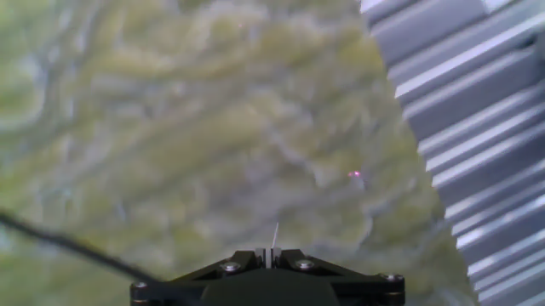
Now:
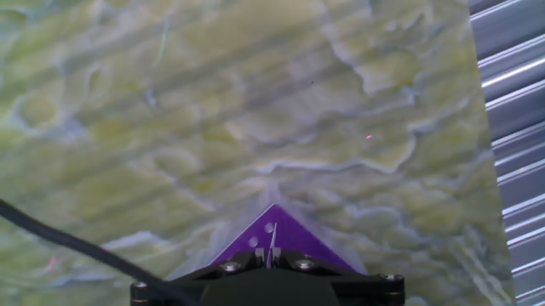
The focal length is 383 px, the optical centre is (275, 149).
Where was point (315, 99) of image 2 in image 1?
[273, 195]
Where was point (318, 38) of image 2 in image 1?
[267, 146]
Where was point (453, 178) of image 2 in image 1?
[414, 247]
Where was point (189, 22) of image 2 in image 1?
[152, 147]
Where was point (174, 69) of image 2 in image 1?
[143, 185]
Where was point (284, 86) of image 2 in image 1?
[244, 188]
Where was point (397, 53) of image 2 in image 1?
[341, 149]
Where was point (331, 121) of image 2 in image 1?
[291, 212]
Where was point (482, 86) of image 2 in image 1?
[427, 168]
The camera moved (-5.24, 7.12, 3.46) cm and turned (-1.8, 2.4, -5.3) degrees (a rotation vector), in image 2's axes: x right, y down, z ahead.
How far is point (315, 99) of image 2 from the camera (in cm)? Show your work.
Match in image 1: (273, 195)
Lens distortion: small
With the camera's turn undone = (273, 195) rotated by (1.8, -2.4, 5.3) degrees = (253, 182)
Disparity in y = 182 - 99 = 83 px
Pixels from centre = 182 - 149 = 33 px
Depth = (focal length · move down - pixels from centre · move ahead) / disparity = (383 · 7.12 - 33 · 3.46) / 83 = (2726.96 - 114.18) / 83 = 2612.78 / 83 = 31.5 cm
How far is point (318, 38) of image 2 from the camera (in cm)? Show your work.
Match in image 1: (267, 146)
Lens distortion: small
With the camera's turn undone = (267, 146) rotated by (1.8, -2.4, 5.3) degrees = (252, 132)
Disparity in y = 132 - 38 = 94 px
Pixels from centre = 132 - 149 = -17 px
Depth = (focal length · move down - pixels from centre · move ahead) / disparity = (383 · 7.12 - (-17) · 3.46) / 94 = (2726.96 - (-58.82)) / 94 = 2785.78 / 94 = 29.6 cm
